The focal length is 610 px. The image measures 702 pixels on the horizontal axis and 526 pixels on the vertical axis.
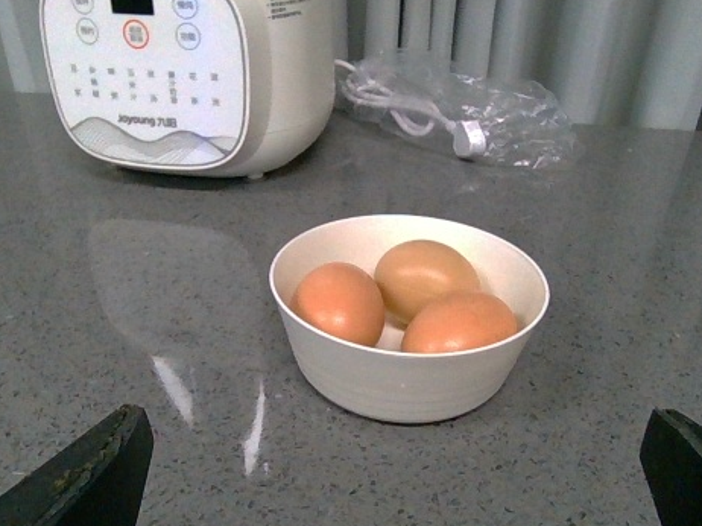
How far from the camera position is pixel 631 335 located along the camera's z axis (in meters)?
0.31

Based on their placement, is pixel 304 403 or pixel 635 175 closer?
pixel 304 403

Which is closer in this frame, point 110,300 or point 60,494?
point 60,494

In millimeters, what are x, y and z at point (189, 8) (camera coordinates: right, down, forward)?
(-104, -163, 390)

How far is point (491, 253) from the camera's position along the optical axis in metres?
0.29

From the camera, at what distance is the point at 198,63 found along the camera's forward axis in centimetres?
40.5

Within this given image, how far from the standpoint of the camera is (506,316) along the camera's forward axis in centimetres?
24.9

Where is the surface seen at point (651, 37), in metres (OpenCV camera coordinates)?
(0.317, -0.238, 0.652)

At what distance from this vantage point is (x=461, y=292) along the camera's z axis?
0.26 m

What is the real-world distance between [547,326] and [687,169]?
12.91 inches

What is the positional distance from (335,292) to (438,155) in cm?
32.7

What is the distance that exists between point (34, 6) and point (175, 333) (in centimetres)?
56.6

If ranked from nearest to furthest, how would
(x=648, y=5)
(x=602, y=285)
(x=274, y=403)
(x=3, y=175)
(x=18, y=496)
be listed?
(x=18, y=496)
(x=274, y=403)
(x=602, y=285)
(x=3, y=175)
(x=648, y=5)

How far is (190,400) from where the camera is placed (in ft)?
0.85

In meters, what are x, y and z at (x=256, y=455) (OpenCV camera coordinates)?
(-0.037, 0.075, 0.231)

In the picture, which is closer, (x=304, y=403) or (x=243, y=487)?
(x=243, y=487)

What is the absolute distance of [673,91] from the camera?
0.66m

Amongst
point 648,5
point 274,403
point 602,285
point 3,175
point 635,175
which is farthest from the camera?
point 648,5

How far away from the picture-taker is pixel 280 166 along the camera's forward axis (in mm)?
491

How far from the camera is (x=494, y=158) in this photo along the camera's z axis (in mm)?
536

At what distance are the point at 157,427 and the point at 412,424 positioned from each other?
0.344 ft

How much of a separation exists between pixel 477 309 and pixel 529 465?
6.4 centimetres

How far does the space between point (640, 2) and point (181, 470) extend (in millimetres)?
647
